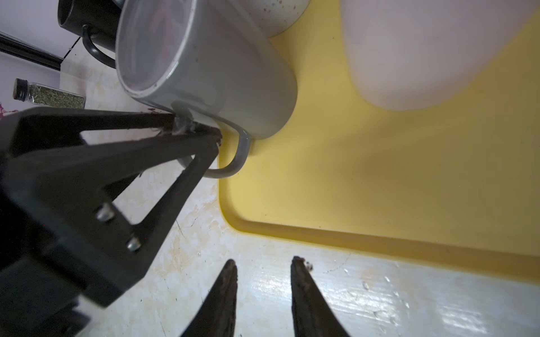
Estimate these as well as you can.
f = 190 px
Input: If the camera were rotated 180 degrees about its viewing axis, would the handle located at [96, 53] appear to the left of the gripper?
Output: No.
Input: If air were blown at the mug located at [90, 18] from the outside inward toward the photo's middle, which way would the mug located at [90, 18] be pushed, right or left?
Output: Right.
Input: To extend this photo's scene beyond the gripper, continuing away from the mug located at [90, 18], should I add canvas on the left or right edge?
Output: Right.
